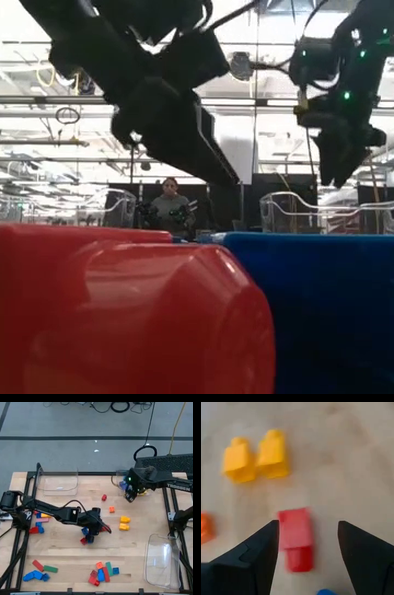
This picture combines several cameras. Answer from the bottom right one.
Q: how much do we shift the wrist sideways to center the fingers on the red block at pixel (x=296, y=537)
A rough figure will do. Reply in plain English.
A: In the left-right direction, the red block at pixel (x=296, y=537) is displaced from the claw by 8 millimetres to the left.
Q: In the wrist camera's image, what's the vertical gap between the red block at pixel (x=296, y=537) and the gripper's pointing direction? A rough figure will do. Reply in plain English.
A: According to the wrist camera, the red block at pixel (x=296, y=537) sits relative to the claw's center line at 31 millimetres down.
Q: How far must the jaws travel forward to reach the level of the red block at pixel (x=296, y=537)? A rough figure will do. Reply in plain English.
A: The forward offset of the red block at pixel (x=296, y=537) from the gripper's fingertips along the tool axis is 41 millimetres.
